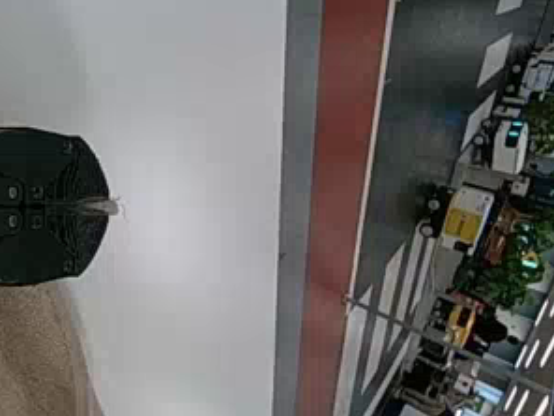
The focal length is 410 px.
Could you estimate how far the spot at pixel (354, 124) is from the camera? Roughly is fine.
around 274 cm
How long would a straight line from the spot at pixel (317, 186) to the spot at pixel (397, 310) be? Roughly is fine.
around 389 cm
The spot at pixel (403, 356) — depth? Roughly is fine.
around 785 cm
Which one is more in the foreground, the spot at pixel (317, 186) or the spot at pixel (397, 310)?
the spot at pixel (317, 186)
Depth check: which is nearer the camera, the spot at pixel (416, 214) or the spot at pixel (347, 156)?
the spot at pixel (347, 156)
